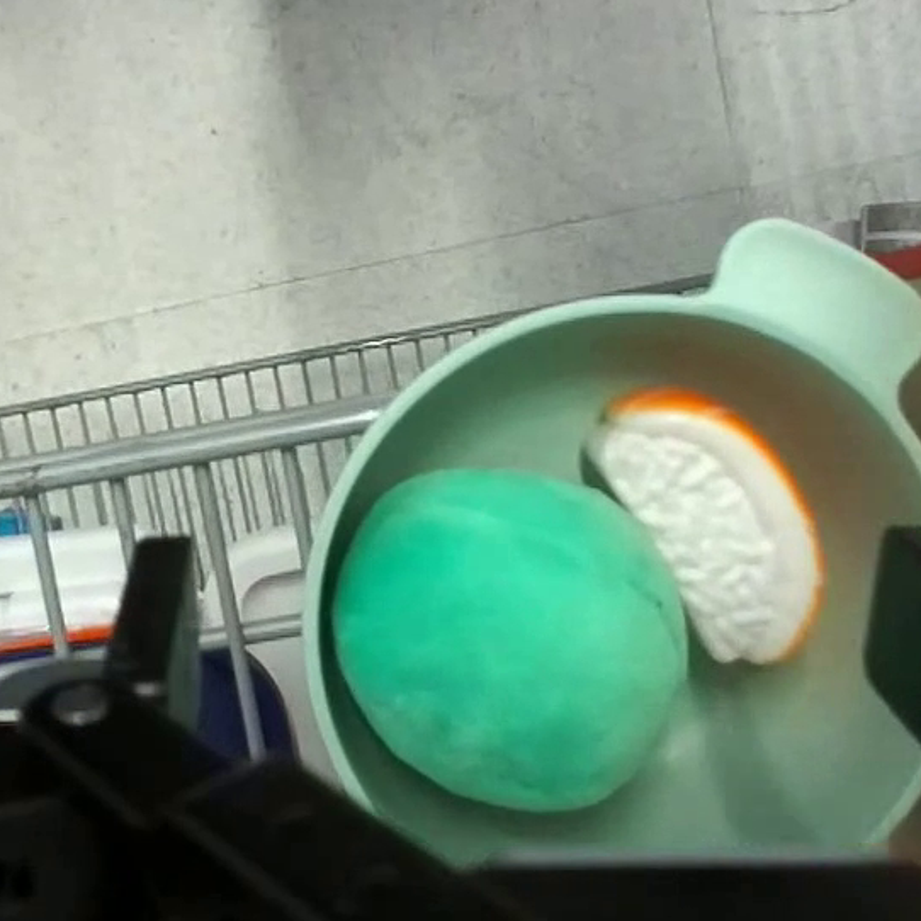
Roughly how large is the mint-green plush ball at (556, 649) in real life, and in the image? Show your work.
Real span ≈ 6.3 cm
Endpoints: (333, 594), (681, 681)
Apparent span = √((681 − 333)² + (681 − 594)²) = 359 px
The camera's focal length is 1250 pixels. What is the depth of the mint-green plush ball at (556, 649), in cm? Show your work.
Distance from the camera = focal length × real span / apparent span = 1250 × 6.3 / 359 = 21.9 cm
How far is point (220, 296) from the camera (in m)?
0.974
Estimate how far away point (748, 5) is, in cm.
93.4
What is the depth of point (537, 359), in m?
0.233
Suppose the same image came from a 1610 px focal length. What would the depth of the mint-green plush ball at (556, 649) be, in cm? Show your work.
Distance from the camera = focal length × real span / apparent span = 1610 × 6.3 / 359 = 28.3 cm
